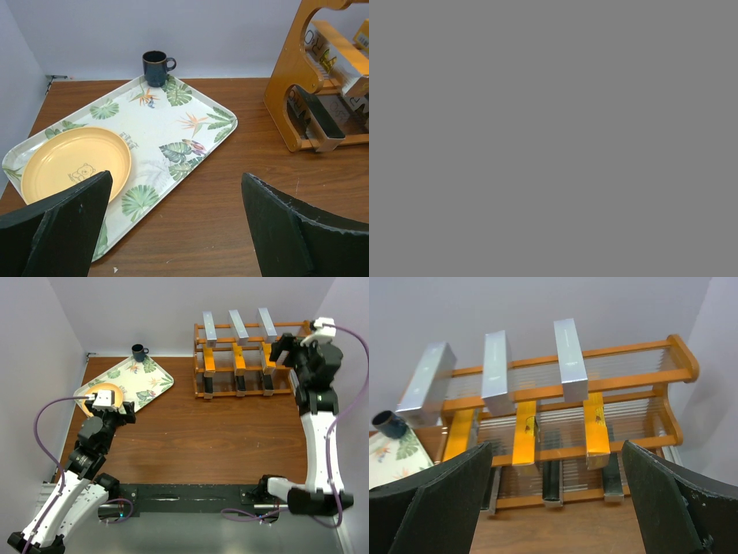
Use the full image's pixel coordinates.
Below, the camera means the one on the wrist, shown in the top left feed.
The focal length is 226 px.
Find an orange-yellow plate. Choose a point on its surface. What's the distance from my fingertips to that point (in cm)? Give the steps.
Where the fingertips would meet: pixel (175, 177), depth ≈ 14.8 cm
Orange-yellow plate: pixel (75, 164), depth ≈ 45.1 cm
Forward = object depth - fingertip depth = 45.1 - 14.8 = 30.3 cm
Right of the fingertips ≈ -22.0 cm
Down from the fingertips ≈ 2.4 cm
Distance = sqrt(forward^2 + right^2 + down^2) = sqrt(30.3^2 + (-22.0)^2 + 2.4^2) = 37.5 cm
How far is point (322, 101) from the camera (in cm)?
60.9
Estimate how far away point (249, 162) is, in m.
0.488
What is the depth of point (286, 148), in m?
0.517
